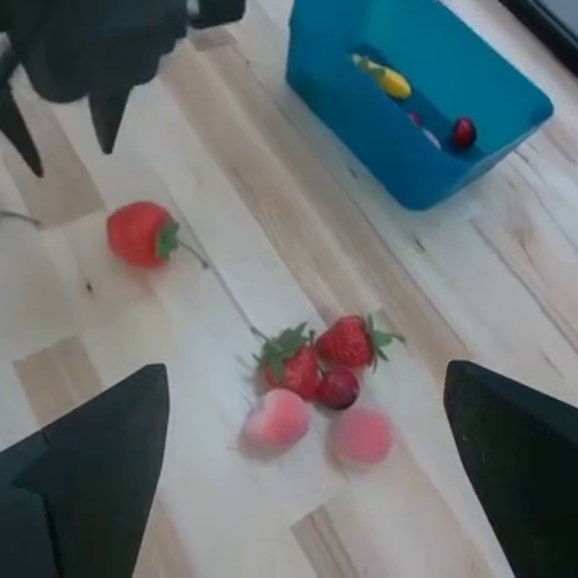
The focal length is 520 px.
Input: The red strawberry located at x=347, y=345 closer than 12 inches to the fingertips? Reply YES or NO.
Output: YES
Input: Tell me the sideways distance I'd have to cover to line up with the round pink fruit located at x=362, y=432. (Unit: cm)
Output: 4.7 centimeters to the right
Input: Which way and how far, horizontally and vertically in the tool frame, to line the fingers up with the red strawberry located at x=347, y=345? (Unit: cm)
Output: 4.2 centimeters to the right; 8.2 centimeters down
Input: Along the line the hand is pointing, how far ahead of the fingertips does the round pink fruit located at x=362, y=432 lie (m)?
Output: about 0.148 meters
